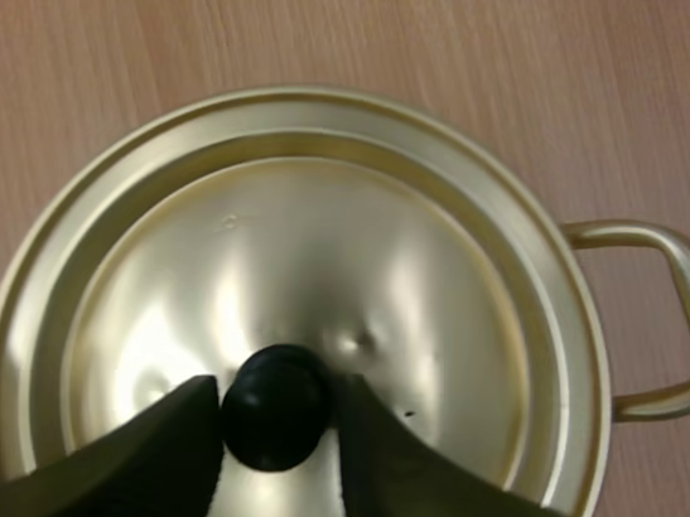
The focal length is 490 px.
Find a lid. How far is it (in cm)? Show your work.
Location: (327, 221)
Endpoints: (9, 272), (597, 320)
Apparent size = sqrt((597 - 9)^2 + (320 - 272)^2) = 590 px
Actual size: about 16.7 cm
Distance from the camera = focal length * actual size / apparent size = 490 * 16.7 / 590 = 13.9 cm
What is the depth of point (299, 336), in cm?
14.3
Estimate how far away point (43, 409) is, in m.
0.142
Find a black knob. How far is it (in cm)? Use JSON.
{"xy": [256, 416], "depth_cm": 11.0}
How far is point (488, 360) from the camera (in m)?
0.143
